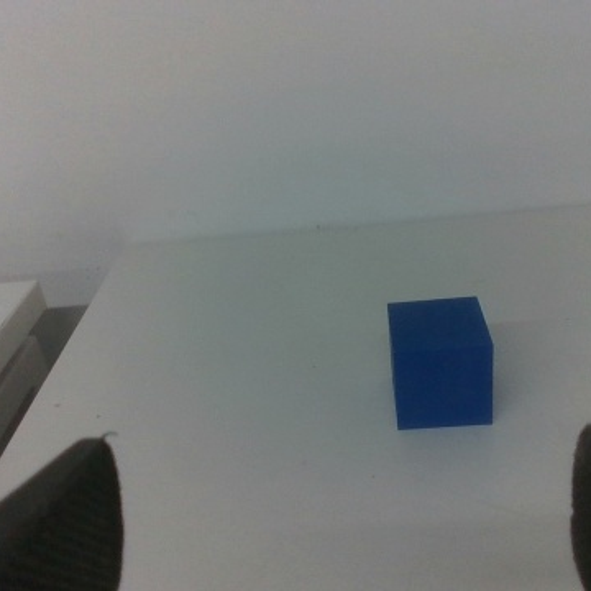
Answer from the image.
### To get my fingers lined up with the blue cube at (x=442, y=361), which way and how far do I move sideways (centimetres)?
5.6cm right to line up with the blue cube at (x=442, y=361).

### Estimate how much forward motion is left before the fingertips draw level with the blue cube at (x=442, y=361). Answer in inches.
Approximately 9.2in.

